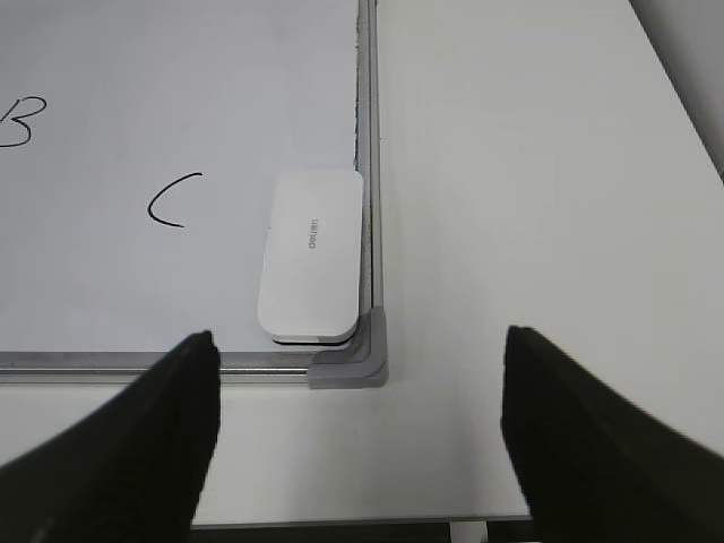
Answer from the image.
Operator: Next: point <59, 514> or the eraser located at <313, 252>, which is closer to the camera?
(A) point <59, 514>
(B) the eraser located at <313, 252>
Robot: A
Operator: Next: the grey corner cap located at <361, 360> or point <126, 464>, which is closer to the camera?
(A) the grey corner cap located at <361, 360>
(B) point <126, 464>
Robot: B
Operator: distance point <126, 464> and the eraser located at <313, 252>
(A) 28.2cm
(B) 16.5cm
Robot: A
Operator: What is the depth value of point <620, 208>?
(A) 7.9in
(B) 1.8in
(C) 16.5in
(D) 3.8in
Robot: C
